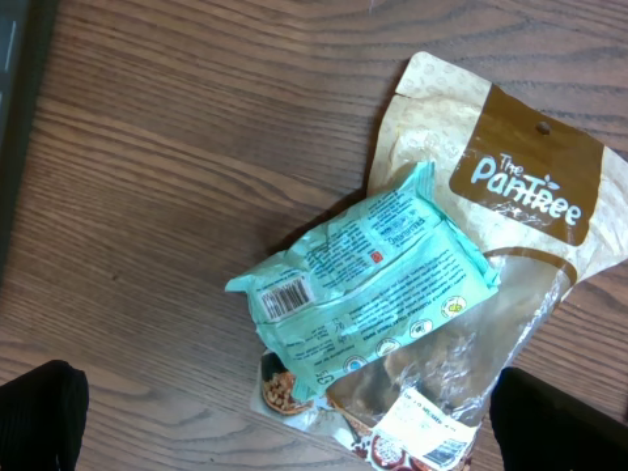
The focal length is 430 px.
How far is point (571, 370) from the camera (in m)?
0.253
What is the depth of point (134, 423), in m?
0.291
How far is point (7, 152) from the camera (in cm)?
24.9
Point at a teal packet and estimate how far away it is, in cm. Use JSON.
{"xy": [382, 274], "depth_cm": 21.5}
